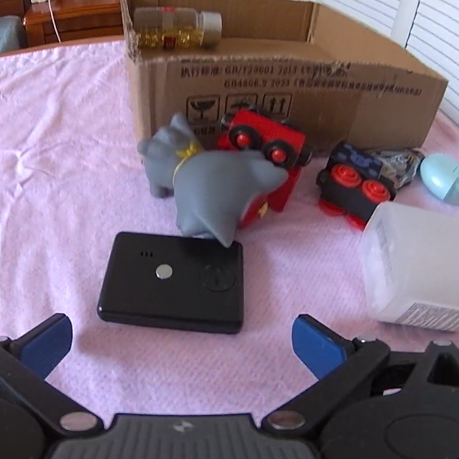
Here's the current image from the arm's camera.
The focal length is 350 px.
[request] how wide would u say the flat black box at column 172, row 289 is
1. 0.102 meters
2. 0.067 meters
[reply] 2
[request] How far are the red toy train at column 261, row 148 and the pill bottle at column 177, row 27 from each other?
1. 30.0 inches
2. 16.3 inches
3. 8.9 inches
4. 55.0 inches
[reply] 3
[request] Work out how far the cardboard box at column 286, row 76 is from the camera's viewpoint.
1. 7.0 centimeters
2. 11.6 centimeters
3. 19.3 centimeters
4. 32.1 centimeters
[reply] 3
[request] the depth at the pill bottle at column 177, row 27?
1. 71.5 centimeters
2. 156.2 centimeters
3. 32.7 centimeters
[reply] 3
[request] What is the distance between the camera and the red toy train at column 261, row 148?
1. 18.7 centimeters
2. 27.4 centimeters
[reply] 1
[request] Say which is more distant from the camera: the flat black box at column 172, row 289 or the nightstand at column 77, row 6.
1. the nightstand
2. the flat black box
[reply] 1
